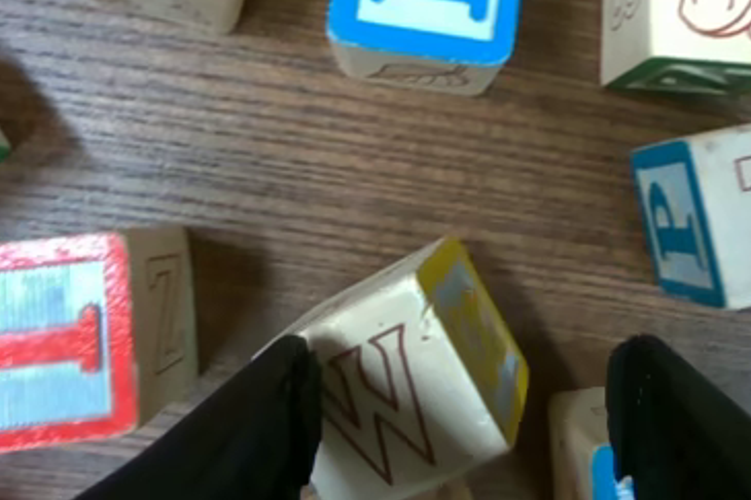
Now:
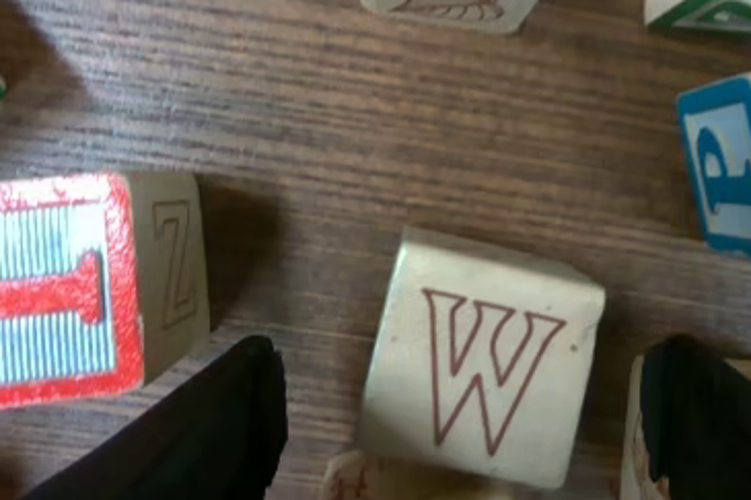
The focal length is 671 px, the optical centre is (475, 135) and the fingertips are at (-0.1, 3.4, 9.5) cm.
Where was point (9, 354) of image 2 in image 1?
[13, 401]
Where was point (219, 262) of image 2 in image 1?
[207, 310]
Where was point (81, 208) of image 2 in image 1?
[82, 266]
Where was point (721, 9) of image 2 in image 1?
[666, 75]
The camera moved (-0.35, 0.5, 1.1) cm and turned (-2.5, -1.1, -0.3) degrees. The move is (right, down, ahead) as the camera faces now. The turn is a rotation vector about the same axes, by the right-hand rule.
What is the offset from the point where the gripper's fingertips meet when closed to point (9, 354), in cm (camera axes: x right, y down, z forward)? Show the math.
Match in image 1: (13, 401)
Lens distortion: small
Corrected for the turn = (13, 401) rotated by (2.5, 1.1, 0.3) degrees = (38, 362)
Parallax in x = 38 - 9 = 29 px
Pixels from centre = 38 - 475 = -437 px
Depth = (focal length × move right - pixels from centre × move ahead) / parallax = (671 × (-0.35) - (-437) × 1.1) / 29 = (-234.85 - (-480.7)) / 29 = 245.85 / 29 = 8.5 cm
Right of the camera = (x - centre x) × depth / focal length = (9 - 475) × 8.5 / 671 = -5.9 cm
Down from the camera = (y - centre y) × depth / focal length = (354 - 135) × 8.5 / 671 = 2.8 cm
Offset = (right, down, depth) - fingertips = (-5.9, 2.8, 8.5) - (-0.1, 3.4, 9.5) = (-5.8, -0.6, -1.0) cm
If I closed now, would that point be between the fingertips? no
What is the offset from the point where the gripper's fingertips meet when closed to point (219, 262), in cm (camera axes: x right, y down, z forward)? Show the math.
Match in image 1: (207, 310)
Lens distortion: small
Corrected for the turn = (207, 310) rotated by (2.5, 1.1, 0.3) degrees = (224, 277)
Parallax in y = 277 - 262 = 15 px
Pixels from centre = 277 - 135 = 142 px
Depth = (focal length × move down - pixels from centre × move ahead) / parallax = (671 × 0.5 - 142 × 1.1) / 15 = (335.5 - 156.2) / 15 = 179.3 / 15 = 12.0 cm
Right of the camera = (x - centre x) × depth / focal length = (219 - 475) × 12.0 / 671 = -4.6 cm
Down from the camera = (y - centre y) × depth / focal length = (262 - 135) × 12.0 / 671 = 2.3 cm
Offset = (right, down, depth) - fingertips = (-4.6, 2.3, 12.0) - (-0.1, 3.4, 9.5) = (-4.5, -1.1, 2.5) cm
If I closed now, would that point be between the fingertips? no
